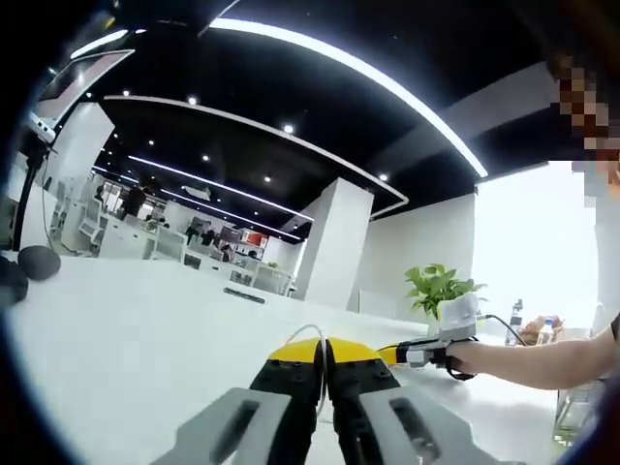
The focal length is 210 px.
[INFO] nearer of the spot at pixel (399, 201) and the spot at pixel (271, 226): the spot at pixel (399, 201)
[INFO] the spot at pixel (235, 144) depth estimate: 313 centimeters
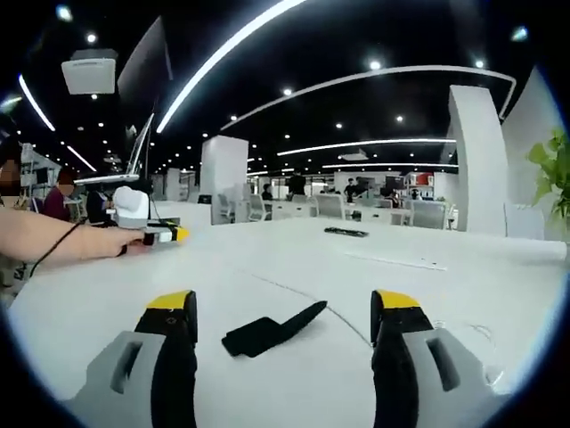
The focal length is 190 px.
[INFO] nearer of the spot at pixel (205, 180) and the spot at pixel (342, 168): the spot at pixel (205, 180)
[INFO] the spot at pixel (395, 169) depth estimate: 497 centimeters
